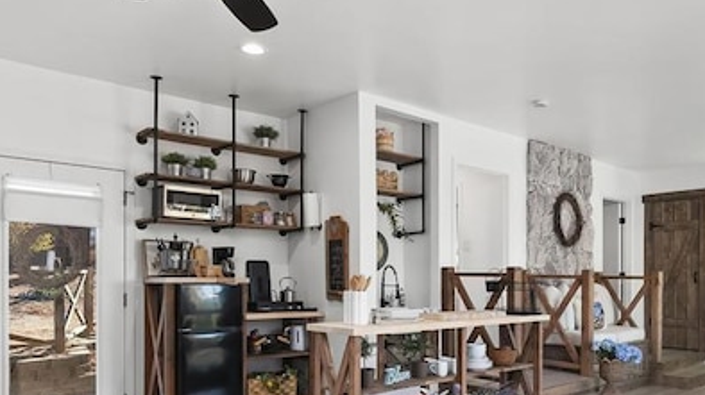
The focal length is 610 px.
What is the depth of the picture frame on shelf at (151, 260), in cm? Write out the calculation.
Edge pixels: (149, 239), (152, 277)
Actual size ~ 29.8 cm
Size in pixels = sqrt((152 - 149)**2 + (277 - 239)**2) = 38 px
Depth = focal length * actual size / size in pixels = 610 * 29.8 / 38 = 478.4 cm
